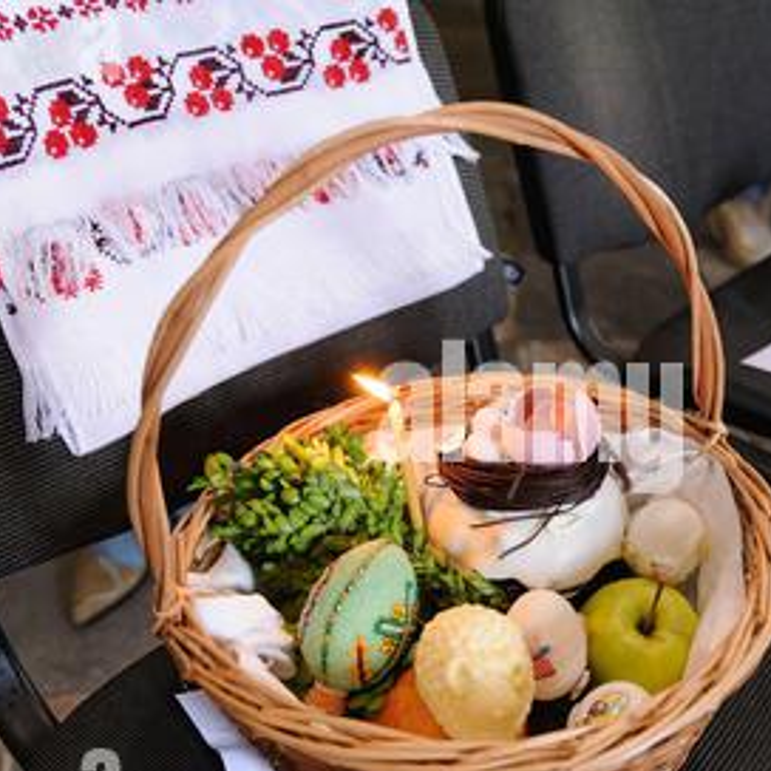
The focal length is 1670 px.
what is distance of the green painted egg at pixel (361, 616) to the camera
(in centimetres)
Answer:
84.7 centimetres or so.
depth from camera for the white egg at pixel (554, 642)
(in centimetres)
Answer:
The white egg at pixel (554, 642) sits about 87.3 centimetres away.
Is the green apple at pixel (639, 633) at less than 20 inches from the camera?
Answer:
no
